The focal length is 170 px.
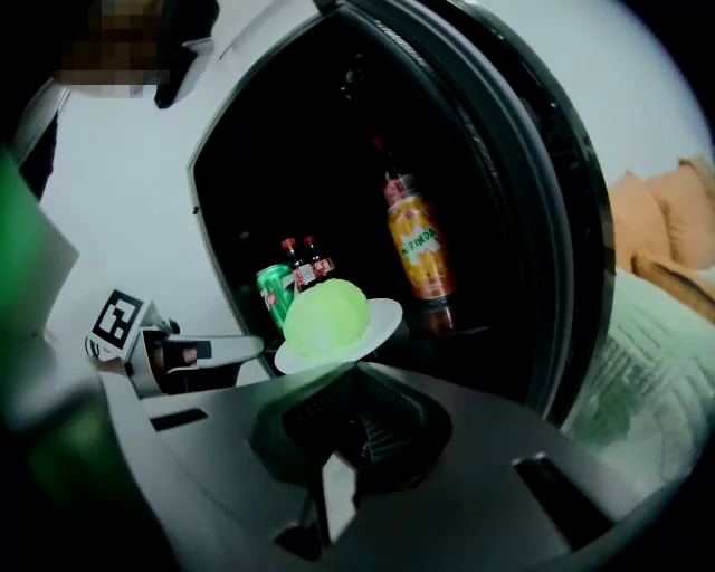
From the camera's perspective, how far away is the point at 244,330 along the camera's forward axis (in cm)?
26.4

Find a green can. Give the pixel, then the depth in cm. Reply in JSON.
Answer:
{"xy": [274, 289], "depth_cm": 24.5}

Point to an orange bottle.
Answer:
(412,251)

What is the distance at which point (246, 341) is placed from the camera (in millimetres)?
164

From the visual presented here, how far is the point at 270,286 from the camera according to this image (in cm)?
24.4
